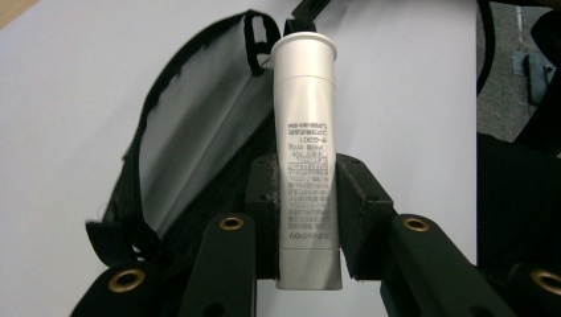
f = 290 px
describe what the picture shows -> A black two-fingered gripper is around a white cylindrical tube with small printed text, over a pale table with a black-trimmed fabric item lying on it.
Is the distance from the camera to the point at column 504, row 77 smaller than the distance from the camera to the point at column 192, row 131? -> no
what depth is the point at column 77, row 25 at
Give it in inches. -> 13.0
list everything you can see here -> A white tube with printed text, black gripper fingers with brass-coloured rings, a black-edged fabric item, a pale tabletop, and some dark items and grey floor at the right.
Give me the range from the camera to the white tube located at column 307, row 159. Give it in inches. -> 4.1
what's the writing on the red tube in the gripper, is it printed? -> The tube in the gripper is white, not red, and it does have small dark text printed on it.
